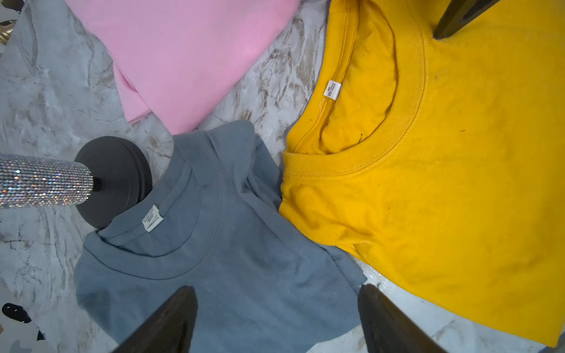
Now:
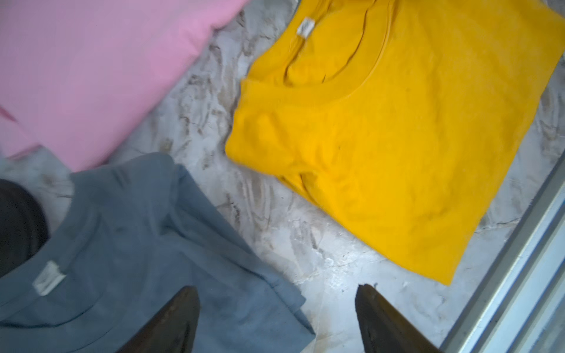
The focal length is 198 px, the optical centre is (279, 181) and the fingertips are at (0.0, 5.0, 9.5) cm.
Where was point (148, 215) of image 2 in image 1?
[233, 174]
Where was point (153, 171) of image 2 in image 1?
[239, 136]
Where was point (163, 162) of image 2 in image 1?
[247, 128]
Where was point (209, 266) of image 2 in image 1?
[277, 229]
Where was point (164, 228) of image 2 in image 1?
[244, 188]
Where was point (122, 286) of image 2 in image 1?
[204, 234]
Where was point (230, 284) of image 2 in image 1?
[294, 248]
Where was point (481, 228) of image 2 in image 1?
out of view
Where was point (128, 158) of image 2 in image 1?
[214, 126]
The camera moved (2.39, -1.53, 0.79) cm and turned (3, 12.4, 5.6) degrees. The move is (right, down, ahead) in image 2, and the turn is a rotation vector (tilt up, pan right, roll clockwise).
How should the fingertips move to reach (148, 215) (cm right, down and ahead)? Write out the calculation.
Same point in image 1: (233, 174)
Lens distortion: small
With the camera's turn undone = (233, 174) rotated by (-3, -12.4, -5.6) degrees = (185, 191)
Shift in x = 185 - 148 = 37 px
Pixels from centre = 185 - 279 = -94 px
Depth = (focal length · move right - pixels from centre · move ahead) / shift = (198 · 2.39 - (-94) · 0.79) / 37 = (473.22 - (-74.26)) / 37 = 547.48 / 37 = 14.8 cm
Right of the camera = (x - centre x) · depth / focal length = (148 - 279) · 14.8 / 198 = -9.8 cm
Down from the camera = (y - centre y) · depth / focal length = (215 - 181) · 14.8 / 198 = 2.5 cm
Offset = (right, down, depth) - fingertips = (-9.8, 2.5, 14.8) - (0.0, 5.0, 9.5) = (-9.8, -2.5, 5.3) cm
Would closing now pinch that exact spot? no
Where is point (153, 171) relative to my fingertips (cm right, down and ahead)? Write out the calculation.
Same point in image 1: (239, 136)
Lens distortion: small
With the camera's turn undone = (239, 136) rotated by (-3, -12.4, -5.6) degrees = (188, 150)
Shift in x = 188 - 153 = 35 px
Pixels from centre = 188 - 279 = -91 px
Depth = (focal length · move right - pixels from centre · move ahead) / shift = (198 · 2.39 - (-91) · 0.79) / 35 = (473.22 - (-71.89)) / 35 = 545.11 / 35 = 15.6 cm
Right of the camera = (x - centre x) · depth / focal length = (153 - 279) · 15.6 / 198 = -9.9 cm
Down from the camera = (y - centre y) · depth / focal length = (171 - 181) · 15.6 / 198 = -0.8 cm
Offset = (right, down, depth) - fingertips = (-9.9, -0.8, 15.6) - (0.0, 5.0, 9.5) = (-9.9, -5.8, 6.1) cm
Would closing now pinch that exact spot? no
